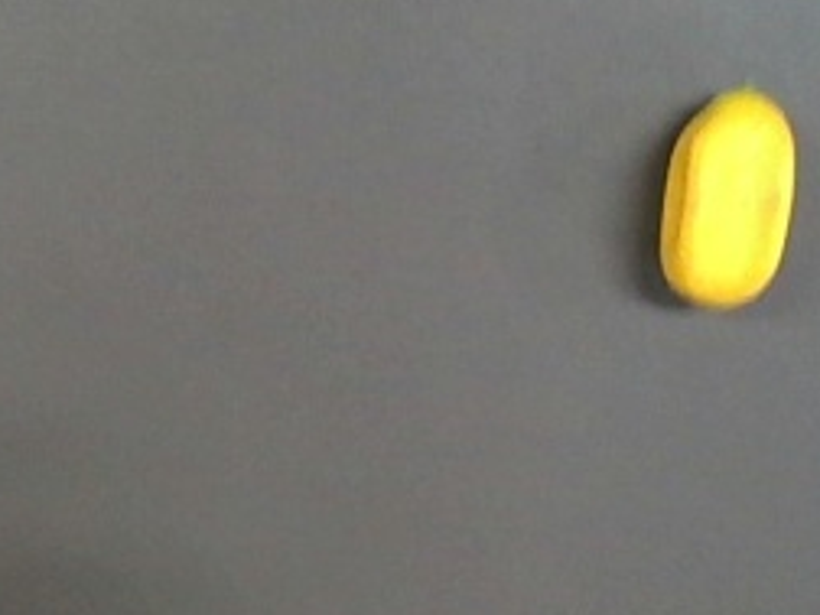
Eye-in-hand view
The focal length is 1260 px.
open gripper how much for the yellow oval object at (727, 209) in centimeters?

4.6

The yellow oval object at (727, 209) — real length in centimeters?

8.3

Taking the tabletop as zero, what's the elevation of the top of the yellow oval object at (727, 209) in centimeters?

5.2

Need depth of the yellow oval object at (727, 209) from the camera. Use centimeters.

48.6

